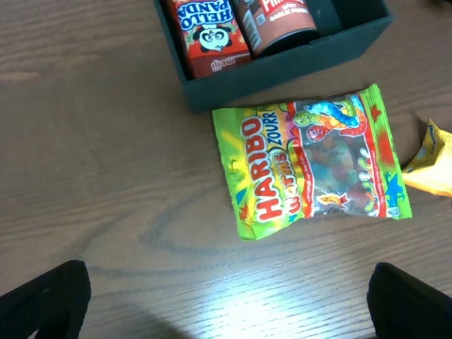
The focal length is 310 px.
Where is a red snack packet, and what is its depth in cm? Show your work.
Pixel: (215, 43)
Edge pixels: (182, 39), (236, 22)
Apparent size = sqrt((236 - 182)^2 + (39 - 22)^2) = 57 px
True size: about 5.6 cm
Depth = focal length * true size / apparent size = 310 * 5.6 / 57 = 30.5 cm
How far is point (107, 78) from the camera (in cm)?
34.9
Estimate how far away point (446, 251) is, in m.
0.32
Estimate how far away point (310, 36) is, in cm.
29.3
